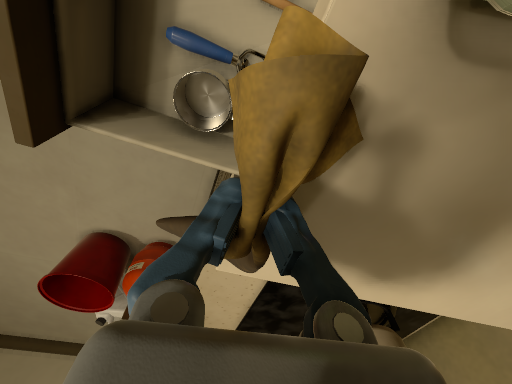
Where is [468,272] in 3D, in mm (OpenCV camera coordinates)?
(246, 93, 270)

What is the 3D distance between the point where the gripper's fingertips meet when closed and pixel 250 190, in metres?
0.036

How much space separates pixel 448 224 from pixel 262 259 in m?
0.205

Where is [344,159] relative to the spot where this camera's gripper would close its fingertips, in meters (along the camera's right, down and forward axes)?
(0.070, -0.029, 0.058)

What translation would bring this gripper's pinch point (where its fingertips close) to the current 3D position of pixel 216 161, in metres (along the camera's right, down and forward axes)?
(-0.053, -0.045, 0.197)

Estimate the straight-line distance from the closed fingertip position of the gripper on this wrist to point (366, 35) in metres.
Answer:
0.115

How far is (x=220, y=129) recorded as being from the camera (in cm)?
39.5

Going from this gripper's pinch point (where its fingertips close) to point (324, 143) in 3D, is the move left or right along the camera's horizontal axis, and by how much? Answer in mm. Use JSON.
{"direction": "right", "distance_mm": 26}

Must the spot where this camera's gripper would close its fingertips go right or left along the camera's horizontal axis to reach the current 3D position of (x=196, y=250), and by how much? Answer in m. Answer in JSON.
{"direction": "left", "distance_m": 0.019}

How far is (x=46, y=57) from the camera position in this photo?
0.740ft

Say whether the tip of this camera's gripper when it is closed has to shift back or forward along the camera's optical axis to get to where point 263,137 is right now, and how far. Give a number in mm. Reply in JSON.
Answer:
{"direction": "back", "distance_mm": 45}

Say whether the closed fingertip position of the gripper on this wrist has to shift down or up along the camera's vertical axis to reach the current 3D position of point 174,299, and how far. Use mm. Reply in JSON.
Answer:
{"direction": "down", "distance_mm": 25}

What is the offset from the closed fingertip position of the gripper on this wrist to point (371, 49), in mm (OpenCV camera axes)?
(70, -88, 15)

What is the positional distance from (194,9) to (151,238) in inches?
53.31

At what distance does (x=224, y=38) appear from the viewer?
321 mm

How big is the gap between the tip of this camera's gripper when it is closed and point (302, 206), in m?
0.094

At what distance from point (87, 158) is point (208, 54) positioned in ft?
3.531

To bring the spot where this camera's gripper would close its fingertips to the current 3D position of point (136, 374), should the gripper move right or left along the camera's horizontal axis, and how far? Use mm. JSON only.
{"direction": "left", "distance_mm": 17}

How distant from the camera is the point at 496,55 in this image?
0.465 feet

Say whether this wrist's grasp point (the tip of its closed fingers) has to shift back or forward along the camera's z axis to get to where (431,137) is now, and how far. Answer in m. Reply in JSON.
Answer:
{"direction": "forward", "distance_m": 0.049}
